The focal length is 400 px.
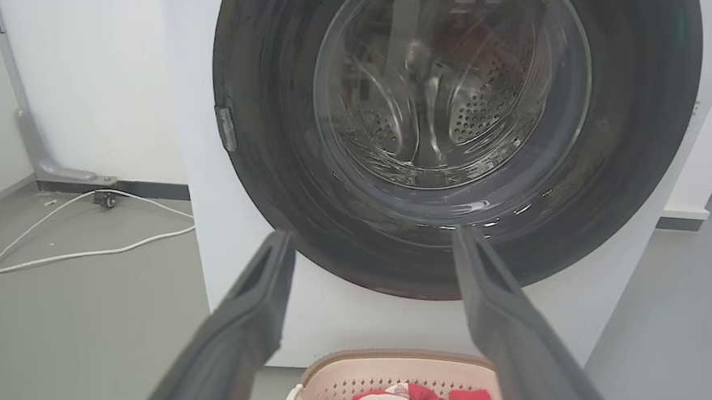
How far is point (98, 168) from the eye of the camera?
3.878 feet

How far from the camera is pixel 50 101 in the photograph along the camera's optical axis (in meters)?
1.09

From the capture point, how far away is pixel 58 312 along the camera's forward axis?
0.81 m

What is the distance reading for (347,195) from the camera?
494 mm

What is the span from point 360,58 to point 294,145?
12.3 cm

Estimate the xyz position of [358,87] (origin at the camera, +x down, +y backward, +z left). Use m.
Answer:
(-0.132, -0.472, -0.003)

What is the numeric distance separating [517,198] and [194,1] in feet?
1.38

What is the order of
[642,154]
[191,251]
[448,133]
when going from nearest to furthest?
[642,154] < [448,133] < [191,251]

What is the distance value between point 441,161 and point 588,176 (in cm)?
17.7

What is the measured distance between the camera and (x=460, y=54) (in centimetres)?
45.1

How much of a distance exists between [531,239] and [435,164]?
154 mm

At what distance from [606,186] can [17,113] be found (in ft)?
4.42

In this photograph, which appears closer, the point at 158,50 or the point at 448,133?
the point at 448,133

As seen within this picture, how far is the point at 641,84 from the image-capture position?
0.38 meters

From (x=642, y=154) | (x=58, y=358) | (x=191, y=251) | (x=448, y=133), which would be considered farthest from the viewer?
(x=191, y=251)

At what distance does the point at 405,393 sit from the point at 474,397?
0.10m

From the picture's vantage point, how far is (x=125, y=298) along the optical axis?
0.85 metres

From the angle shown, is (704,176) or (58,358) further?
(704,176)

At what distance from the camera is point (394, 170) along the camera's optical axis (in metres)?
0.53

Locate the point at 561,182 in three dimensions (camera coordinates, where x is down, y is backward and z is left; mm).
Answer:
(-21, -454, -242)

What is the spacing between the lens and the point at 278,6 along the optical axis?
0.38 m

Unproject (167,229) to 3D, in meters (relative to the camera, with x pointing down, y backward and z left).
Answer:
(0.077, -1.076, 0.487)
